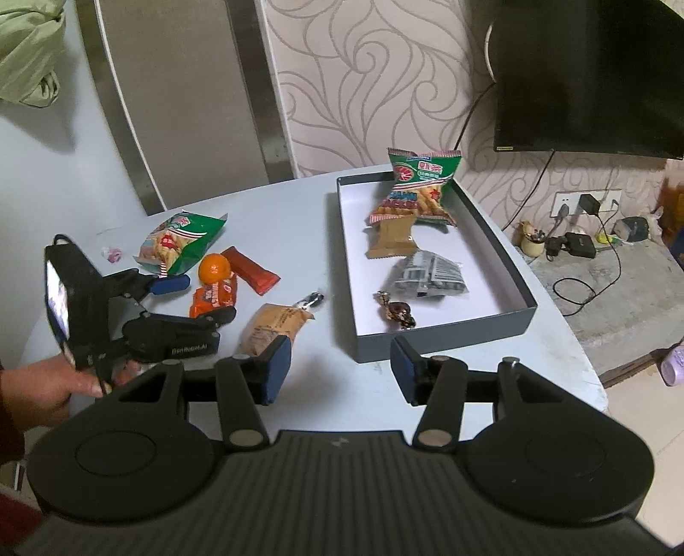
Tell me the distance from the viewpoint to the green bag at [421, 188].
39.0 cm

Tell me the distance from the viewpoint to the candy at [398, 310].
30.0 cm

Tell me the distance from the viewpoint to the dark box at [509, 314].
25.7 cm

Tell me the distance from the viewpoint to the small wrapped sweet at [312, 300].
34.1 cm

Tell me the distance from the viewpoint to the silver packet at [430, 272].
30.4 cm

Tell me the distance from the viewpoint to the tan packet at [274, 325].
28.7 cm

